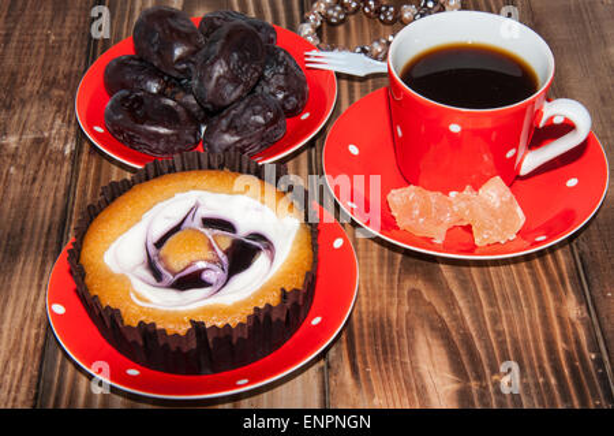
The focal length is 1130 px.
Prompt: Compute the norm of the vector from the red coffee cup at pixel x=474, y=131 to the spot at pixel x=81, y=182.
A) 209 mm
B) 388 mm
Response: A

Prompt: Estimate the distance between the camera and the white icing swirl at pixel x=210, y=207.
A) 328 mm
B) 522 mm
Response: B

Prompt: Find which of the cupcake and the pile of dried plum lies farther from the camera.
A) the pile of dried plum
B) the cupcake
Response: A

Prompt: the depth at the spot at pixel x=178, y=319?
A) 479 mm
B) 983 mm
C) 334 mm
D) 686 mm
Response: A

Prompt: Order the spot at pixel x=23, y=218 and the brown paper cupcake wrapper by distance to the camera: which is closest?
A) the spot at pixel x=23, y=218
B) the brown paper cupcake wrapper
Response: B

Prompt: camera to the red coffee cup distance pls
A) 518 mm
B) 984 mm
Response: A

